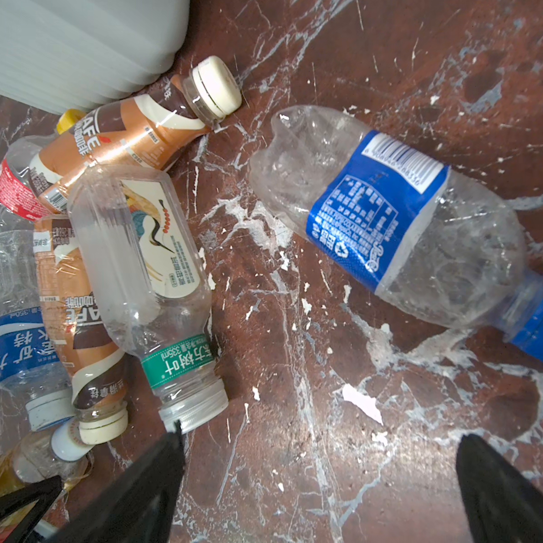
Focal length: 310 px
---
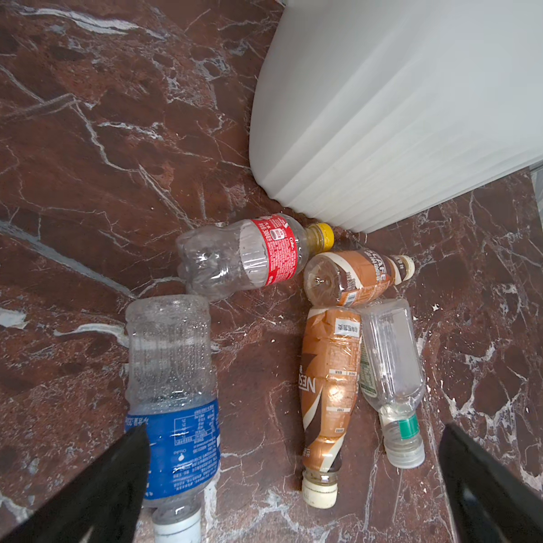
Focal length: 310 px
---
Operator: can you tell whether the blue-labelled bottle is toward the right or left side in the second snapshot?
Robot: left
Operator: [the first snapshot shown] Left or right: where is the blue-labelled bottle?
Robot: right
